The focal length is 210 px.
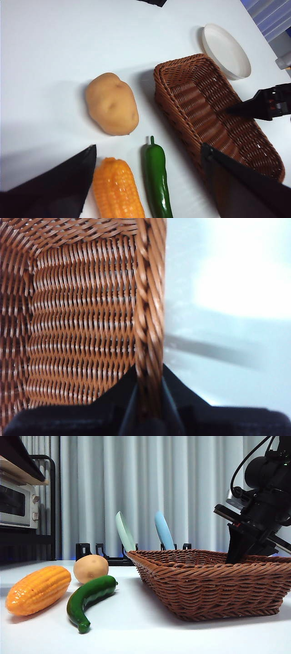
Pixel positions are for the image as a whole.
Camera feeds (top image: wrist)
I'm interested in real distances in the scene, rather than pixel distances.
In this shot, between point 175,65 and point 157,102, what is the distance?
0.074 meters

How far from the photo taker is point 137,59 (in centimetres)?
42.7

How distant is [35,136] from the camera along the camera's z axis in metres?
0.260

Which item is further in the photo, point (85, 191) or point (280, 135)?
point (280, 135)

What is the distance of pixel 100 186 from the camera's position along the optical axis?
0.233 meters

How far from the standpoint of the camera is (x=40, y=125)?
269 millimetres

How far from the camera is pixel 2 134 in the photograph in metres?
0.242

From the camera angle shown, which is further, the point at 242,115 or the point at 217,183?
the point at 242,115

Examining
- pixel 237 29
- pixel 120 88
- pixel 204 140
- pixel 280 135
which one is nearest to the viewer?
pixel 120 88

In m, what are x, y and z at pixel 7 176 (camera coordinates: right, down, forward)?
(-0.155, 0.074, 0.226)

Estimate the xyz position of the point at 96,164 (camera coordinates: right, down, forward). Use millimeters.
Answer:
(-71, 76, 285)

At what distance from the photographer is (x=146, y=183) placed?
29.6 centimetres

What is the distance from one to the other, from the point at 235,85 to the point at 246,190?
0.576 meters

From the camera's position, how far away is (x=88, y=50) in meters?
0.369

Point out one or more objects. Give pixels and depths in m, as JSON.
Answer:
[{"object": "potato", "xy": [112, 103], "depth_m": 0.269}]

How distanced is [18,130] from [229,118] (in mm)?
372

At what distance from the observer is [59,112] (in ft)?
0.955

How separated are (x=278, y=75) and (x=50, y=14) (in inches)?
33.80
